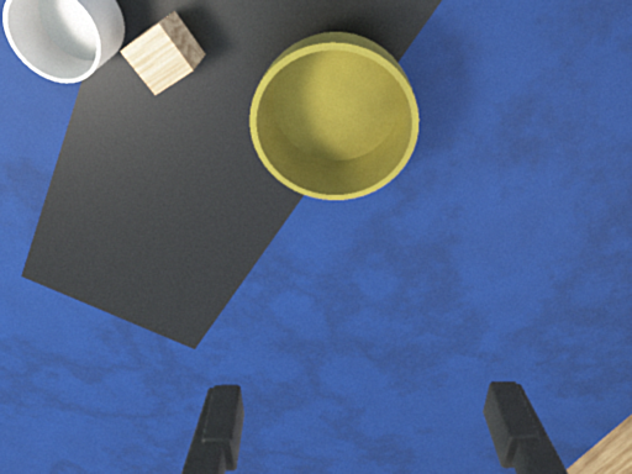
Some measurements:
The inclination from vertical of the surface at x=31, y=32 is 0°.
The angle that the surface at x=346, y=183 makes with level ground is 87°.
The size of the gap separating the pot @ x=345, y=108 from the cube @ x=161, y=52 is 46 mm.
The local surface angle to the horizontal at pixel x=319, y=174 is 82°.
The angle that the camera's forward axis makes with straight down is 37°.
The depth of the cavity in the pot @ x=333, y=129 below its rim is 44 mm.
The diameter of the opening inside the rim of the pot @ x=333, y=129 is 108 mm.
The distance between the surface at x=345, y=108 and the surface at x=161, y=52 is 137 mm.
